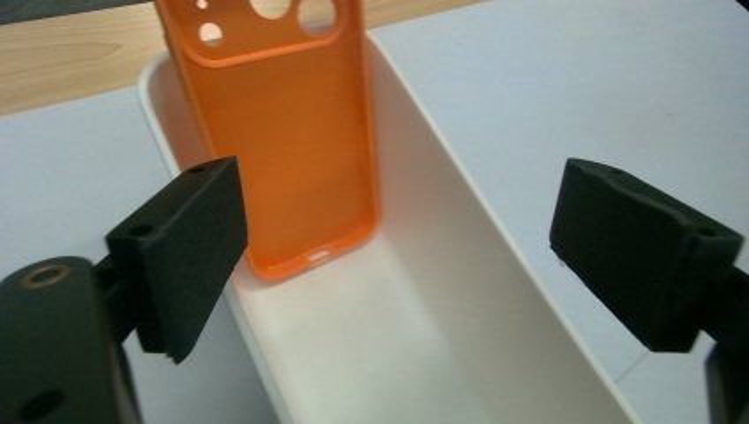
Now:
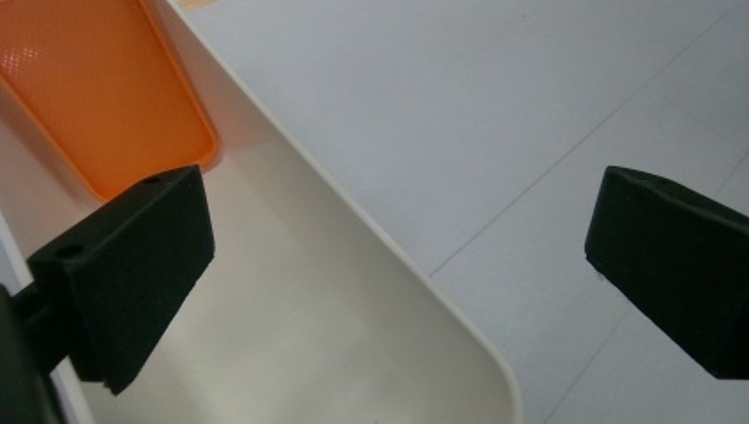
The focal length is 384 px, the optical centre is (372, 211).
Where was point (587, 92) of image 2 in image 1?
[732, 220]
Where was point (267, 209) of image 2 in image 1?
[421, 308]
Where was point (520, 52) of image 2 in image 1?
[666, 157]
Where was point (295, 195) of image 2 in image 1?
[504, 342]
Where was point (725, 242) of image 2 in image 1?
on the gripper
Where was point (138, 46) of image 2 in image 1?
[344, 121]
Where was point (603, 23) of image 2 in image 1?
[747, 138]
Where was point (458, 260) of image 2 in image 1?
hidden
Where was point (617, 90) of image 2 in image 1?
out of view
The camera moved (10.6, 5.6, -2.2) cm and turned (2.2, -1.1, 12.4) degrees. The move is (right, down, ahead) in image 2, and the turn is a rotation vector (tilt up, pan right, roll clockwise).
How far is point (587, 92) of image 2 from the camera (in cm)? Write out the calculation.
Same point in image 1: (732, 220)
Lens distortion: small
Corrected for the turn = (732, 220) rotated by (-2.2, 1.1, -12.4) degrees = (740, 155)
Disparity in x = 740 − 587 = 153 px
Pixels from centre = 740 − 372 = 368 px
Depth = (focal length × move right − pixels from centre × move ahead) ÷ disparity = (384 × 10.6 − 368 × (-2.2)) ÷ 153 = (4070.4 − (-809.6)) ÷ 153 = 4880 ÷ 153 = 31.9 cm
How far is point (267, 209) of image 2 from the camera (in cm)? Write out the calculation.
Same point in image 1: (421, 308)
Lens distortion: small
Corrected for the turn = (421, 308) rotated by (-2.2, 1.1, -12.4) degrees = (451, 310)
Disparity in x = 451 − 267 = 184 px
Pixels from centre = 451 − 372 = 79 px
Depth = (focal length × move right − pixels from centre × move ahead) ÷ disparity = (384 × 10.6 − 79 × (-2.2)) ÷ 184 = (4070.4 − (-173.8)) ÷ 184 = 4244.2 ÷ 184 = 23.1 cm
